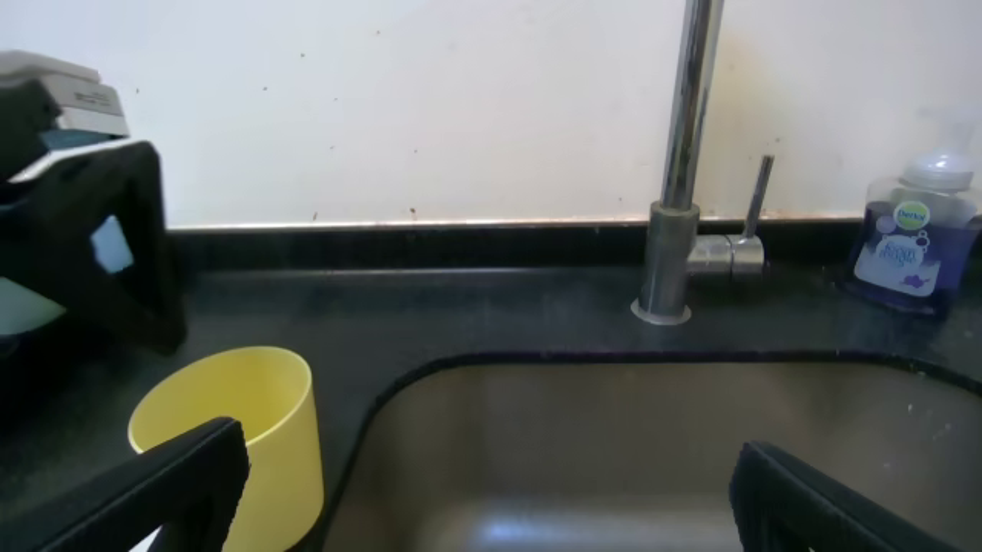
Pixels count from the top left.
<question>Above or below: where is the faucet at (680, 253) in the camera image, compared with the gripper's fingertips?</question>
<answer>Above</answer>
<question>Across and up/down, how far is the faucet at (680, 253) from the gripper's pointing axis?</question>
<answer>Right by 13.7 cm, down by 8.2 cm</answer>
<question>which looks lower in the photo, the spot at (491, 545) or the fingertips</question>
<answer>The spot at (491, 545)</answer>
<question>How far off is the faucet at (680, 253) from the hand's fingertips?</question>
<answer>Around 31.3 cm</answer>
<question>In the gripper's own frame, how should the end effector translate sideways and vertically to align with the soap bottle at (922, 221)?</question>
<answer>Right by 32.4 cm, down by 6.3 cm</answer>
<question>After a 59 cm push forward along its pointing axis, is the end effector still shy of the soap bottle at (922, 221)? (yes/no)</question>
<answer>No</answer>
